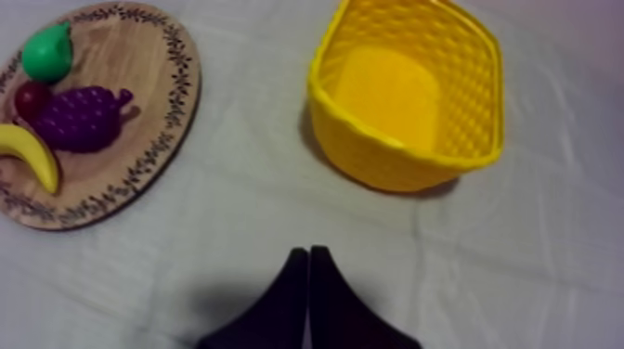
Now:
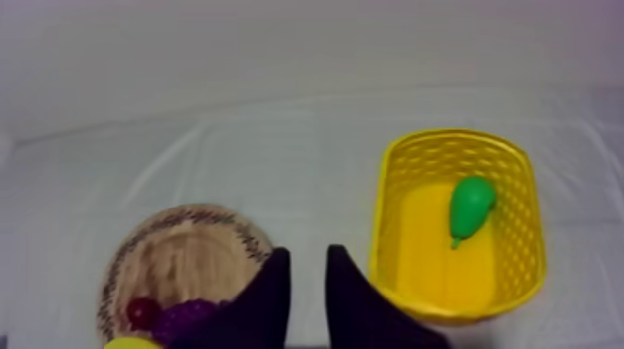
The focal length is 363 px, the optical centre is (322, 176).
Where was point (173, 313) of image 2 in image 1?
[65, 97]
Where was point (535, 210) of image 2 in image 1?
[497, 91]
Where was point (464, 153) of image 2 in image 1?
[432, 25]
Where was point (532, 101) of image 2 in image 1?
[503, 30]
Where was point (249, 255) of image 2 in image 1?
[170, 57]
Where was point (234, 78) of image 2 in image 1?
out of view
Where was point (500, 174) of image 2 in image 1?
[462, 58]
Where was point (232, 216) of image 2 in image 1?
[165, 18]
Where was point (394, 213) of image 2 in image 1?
[340, 57]
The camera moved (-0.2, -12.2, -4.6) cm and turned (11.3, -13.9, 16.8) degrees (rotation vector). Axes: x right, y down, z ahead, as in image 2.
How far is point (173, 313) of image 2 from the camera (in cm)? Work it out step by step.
Match in image 1: (65, 97)
Lens distortion: too large to triangulate
Depth ≈ 40.1 cm
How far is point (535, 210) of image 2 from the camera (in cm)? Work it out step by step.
Match in image 1: (497, 91)
Lens distortion: too large to triangulate
Depth ≈ 34.4 cm
